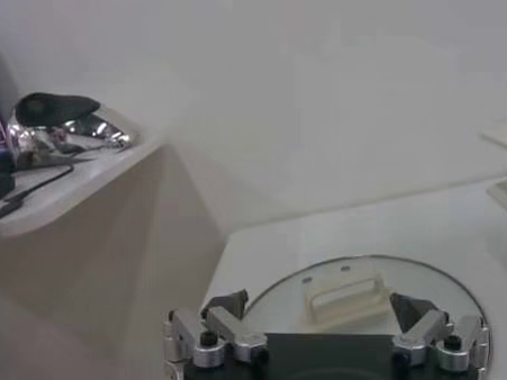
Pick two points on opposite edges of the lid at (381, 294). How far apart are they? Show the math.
Actual size ≈ 25.9 cm
Edge pixels: (264, 292), (473, 296)
Size in the image = √((473 − 264)² + (296 − 292)²) = 209 px
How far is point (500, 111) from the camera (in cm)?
62.7
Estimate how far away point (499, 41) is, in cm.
58.1
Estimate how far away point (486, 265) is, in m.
0.458
